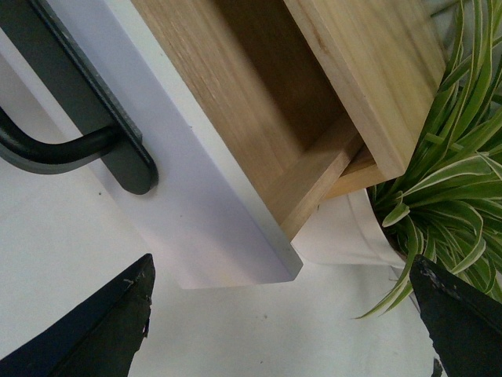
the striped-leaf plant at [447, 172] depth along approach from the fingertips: 8.5 cm
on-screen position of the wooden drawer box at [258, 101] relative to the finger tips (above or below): above
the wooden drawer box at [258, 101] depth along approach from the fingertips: 15.0 cm
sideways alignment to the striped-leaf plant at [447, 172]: 10.5 cm right
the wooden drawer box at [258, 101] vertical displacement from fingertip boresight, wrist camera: 1.4 cm up
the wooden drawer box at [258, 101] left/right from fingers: 0.3 cm left
